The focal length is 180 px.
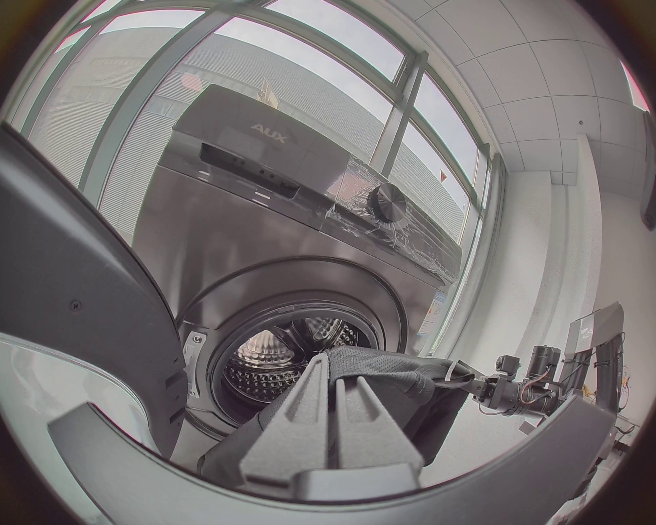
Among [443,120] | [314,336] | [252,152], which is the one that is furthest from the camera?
[443,120]

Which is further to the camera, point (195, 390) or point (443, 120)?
point (443, 120)

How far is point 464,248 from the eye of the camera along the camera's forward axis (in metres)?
1.718

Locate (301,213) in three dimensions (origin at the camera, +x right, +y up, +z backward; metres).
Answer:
(-0.031, 0.059, -0.208)

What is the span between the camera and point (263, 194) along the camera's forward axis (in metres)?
0.187

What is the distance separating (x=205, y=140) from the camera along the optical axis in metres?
0.140

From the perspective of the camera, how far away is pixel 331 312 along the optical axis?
0.261m

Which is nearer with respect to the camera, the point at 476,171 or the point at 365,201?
the point at 365,201

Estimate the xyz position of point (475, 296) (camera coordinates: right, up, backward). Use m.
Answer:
(1.735, -0.395, -1.683)

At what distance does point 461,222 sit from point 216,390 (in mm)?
2343

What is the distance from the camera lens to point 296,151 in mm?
185

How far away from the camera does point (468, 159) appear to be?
4.848 ft

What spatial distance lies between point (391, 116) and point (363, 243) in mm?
1400

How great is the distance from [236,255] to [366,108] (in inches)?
56.20

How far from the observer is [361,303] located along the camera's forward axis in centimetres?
29.0

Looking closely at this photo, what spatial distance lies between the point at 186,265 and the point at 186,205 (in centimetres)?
6.8

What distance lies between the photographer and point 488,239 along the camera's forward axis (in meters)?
1.657

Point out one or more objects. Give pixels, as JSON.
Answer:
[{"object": "garment", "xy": [388, 369]}]
